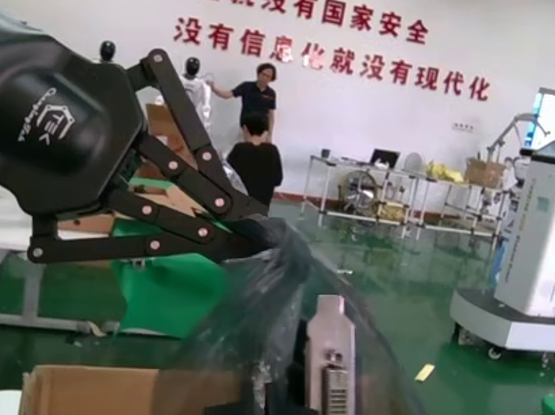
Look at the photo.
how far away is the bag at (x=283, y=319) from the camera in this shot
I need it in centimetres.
16.6 centimetres

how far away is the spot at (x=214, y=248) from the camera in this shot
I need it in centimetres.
22.6 centimetres

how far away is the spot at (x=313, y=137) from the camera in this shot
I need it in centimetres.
590.2 centimetres

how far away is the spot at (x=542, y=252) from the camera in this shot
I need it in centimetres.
283.3 centimetres

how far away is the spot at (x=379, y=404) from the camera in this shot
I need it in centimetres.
16.5 centimetres

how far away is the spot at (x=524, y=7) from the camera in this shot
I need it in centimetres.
611.0 centimetres

